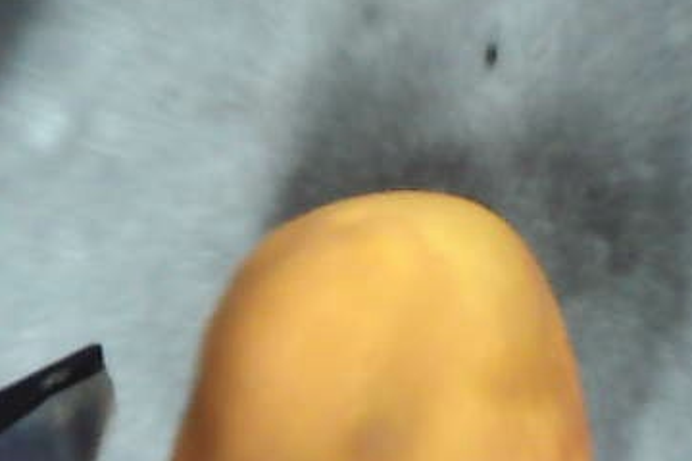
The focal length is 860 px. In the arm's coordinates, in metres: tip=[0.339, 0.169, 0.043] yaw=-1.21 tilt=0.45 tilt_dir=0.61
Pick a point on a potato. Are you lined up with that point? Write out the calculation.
Potato: pixel (381, 415)
Going straight down, the gripper lands at: (412, 368)
Offset right in the image ≈ 0.000 m
Offset up in the image ≈ -0.001 m
Image right, in the arm's axes = (cos(yaw), sin(yaw)) = (cos(-1.21), sin(-1.21)) = (0.353, -0.936)
Image up, in the arm's axes = (-sin(yaw), cos(yaw)) = (0.936, 0.353)
Move = offset right · image right + offset up · image up = 0.000 · (0.353, -0.936) + (-0.001) · (0.936, 0.353) = (-0.001, 0.000) m
Target = tip + move = (0.339, 0.169) + (-0.001, 0.000) = (0.338, 0.169) m
Distance to move = √((-0.001)² + 0.000²) = 0.001 m
Lined up (within 0.02 m)? 0.001 < 0.02, so yes
